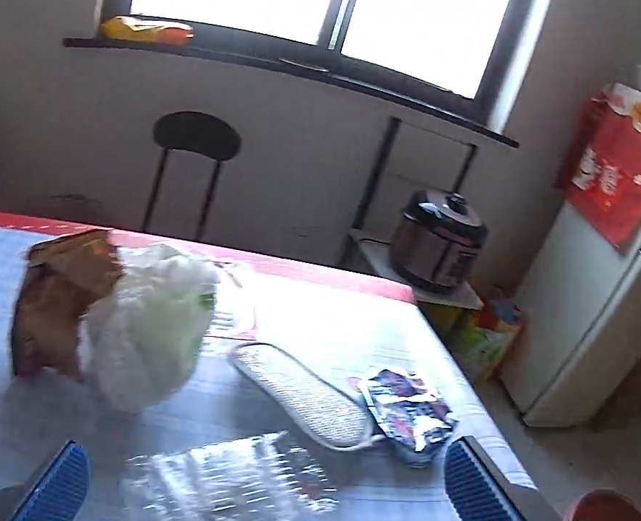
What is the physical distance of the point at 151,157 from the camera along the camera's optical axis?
1.289 metres

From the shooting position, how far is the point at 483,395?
1.718m

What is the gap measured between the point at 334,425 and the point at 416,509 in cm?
11.4

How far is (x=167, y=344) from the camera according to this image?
344mm

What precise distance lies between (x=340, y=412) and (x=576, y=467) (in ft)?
5.516

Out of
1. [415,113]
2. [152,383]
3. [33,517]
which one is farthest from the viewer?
[415,113]

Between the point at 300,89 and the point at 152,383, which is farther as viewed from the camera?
the point at 300,89

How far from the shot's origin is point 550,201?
68.95 inches

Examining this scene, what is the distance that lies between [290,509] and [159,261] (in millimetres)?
238

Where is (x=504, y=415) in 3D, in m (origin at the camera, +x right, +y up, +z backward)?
(0.774, -0.607, -1.649)

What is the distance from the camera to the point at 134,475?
0.944ft

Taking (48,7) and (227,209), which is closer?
(48,7)

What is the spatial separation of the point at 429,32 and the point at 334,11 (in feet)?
1.218

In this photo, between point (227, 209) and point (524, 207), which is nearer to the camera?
point (227, 209)

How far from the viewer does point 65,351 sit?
32.2 centimetres

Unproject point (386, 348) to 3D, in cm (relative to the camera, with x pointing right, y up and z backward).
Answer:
(8.4, -11.0, -55.4)

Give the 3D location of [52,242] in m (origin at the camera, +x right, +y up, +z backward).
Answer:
(-0.226, 0.022, -0.331)

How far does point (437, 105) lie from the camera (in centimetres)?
159.2

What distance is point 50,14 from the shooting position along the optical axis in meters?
0.960

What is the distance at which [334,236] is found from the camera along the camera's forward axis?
1.642m

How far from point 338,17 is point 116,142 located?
0.819 metres

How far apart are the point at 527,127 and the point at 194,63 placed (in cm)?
122.3

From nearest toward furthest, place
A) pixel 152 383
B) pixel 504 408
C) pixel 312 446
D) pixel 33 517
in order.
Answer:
pixel 33 517
pixel 152 383
pixel 312 446
pixel 504 408
